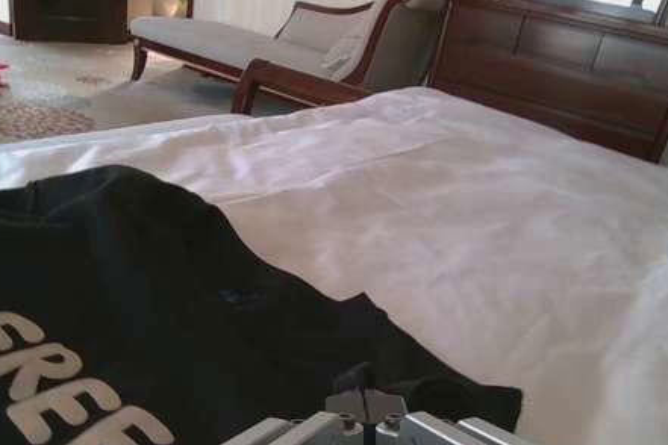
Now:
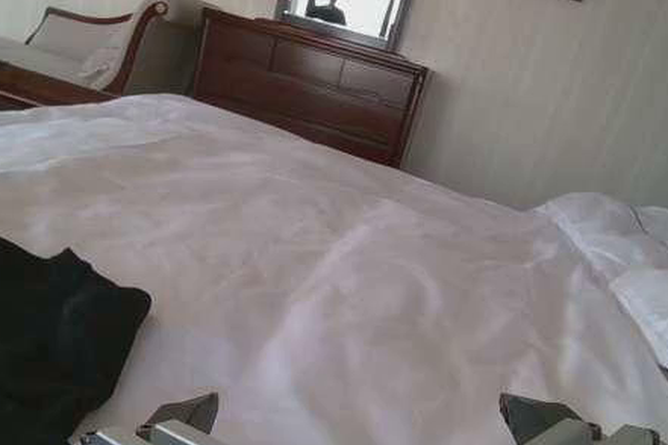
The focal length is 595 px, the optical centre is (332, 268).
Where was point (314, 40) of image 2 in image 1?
[568, 17]
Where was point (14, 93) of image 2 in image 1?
[273, 88]
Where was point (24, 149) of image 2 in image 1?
[299, 160]
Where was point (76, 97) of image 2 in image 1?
[330, 94]
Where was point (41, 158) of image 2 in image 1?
[316, 171]
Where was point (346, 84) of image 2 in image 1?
[601, 64]
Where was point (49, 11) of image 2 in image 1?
[297, 5]
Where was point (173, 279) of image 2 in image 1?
[469, 329]
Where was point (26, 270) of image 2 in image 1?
[320, 314]
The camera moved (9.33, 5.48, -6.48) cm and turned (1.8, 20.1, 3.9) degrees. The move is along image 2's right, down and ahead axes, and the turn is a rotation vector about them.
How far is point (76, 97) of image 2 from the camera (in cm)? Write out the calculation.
Same point in image 1: (330, 94)
Lens distortion: small
With the camera's turn undone = (330, 94) rotated by (-1.8, -20.1, -3.9) degrees = (101, 111)
Parallax in x = 101 - 76 = 25 px
Pixels from centre = 101 - 332 = -231 px
Depth = (focal length × move right - pixels from centre × move ahead) / parallax = (595 × 9.33 - (-231) × (-6.48)) / 25 = (5551.35 - 1496.88) / 25 = 4054.47 / 25 = 162.2 cm
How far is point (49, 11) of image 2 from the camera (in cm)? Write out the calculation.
Same point in image 1: (297, 5)
Lens distortion: small
With the camera's turn undone = (297, 5) rotated by (-1.8, -20.1, -3.9) degrees = (56, 15)
Parallax in x = 56 - 49 = 7 px, too small to triangulate
Depth by eye ≈ 354.3 cm
